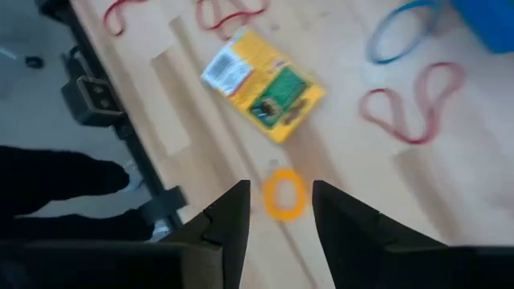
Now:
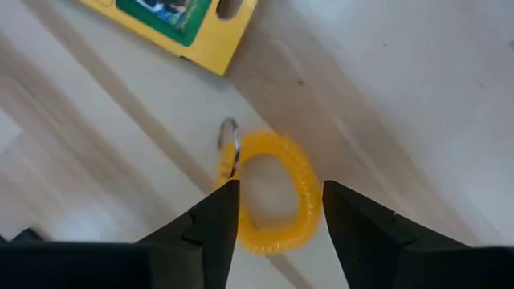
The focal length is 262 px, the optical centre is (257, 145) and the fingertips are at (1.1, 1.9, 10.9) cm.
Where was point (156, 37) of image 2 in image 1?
[259, 124]
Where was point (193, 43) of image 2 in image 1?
[273, 130]
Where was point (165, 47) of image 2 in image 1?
[260, 129]
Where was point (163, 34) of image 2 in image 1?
[262, 124]
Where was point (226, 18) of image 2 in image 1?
[288, 124]
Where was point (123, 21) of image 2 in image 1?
[248, 117]
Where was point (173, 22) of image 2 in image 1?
[267, 120]
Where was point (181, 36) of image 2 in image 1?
[269, 126]
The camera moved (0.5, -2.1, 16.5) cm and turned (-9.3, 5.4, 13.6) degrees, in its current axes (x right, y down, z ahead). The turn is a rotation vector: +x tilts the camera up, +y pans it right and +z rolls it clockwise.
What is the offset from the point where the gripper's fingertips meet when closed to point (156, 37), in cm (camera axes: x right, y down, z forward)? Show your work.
In image 1: (259, 124)
Lens distortion: small
Without the rotation = (259, 124) rotated by (9.3, -5.4, -13.6) degrees = (224, 84)
Disparity in x = 224 - 156 = 68 px
Pixels from centre = 224 - 257 = -33 px
Depth = (focal length · move right - pixels from centre · move ahead) / disparity = (262 · 0.5 - (-33) · 16.5) / 68 = (131 - (-544.5)) / 68 = 675.5 / 68 = 9.9 cm
Right of the camera = (x - centre x) · depth / focal length = (156 - 257) · 9.9 / 262 = -3.8 cm
Down from the camera = (y - centre y) · depth / focal length = (37 - 145) · 9.9 / 262 = -4.1 cm
Offset = (right, down, depth) - fingertips = (-3.8, -4.1, 9.9) - (1.1, 1.9, 10.9) = (-4.9, -6.0, -1.0) cm
Would the fingertips close on that exact spot? no
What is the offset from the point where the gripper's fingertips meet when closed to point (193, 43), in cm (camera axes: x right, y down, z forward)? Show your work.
In image 1: (273, 130)
Lens distortion: small
Without the rotation = (273, 130) rotated by (9.3, -5.4, -13.6) degrees = (239, 86)
Disparity in x = 239 - 193 = 46 px
Pixels from centre = 239 - 257 = -18 px
Depth = (focal length · move right - pixels from centre · move ahead) / disparity = (262 · 0.5 - (-18) · 16.5) / 46 = (131 - (-297)) / 46 = 428 / 46 = 9.3 cm
Right of the camera = (x - centre x) · depth / focal length = (193 - 257) · 9.3 / 262 = -2.3 cm
Down from the camera = (y - centre y) · depth / focal length = (43 - 145) · 9.3 / 262 = -3.6 cm
Offset = (right, down, depth) - fingertips = (-2.3, -3.6, 9.3) - (1.1, 1.9, 10.9) = (-3.4, -5.5, -1.6) cm
Would the fingertips close on that exact spot? no
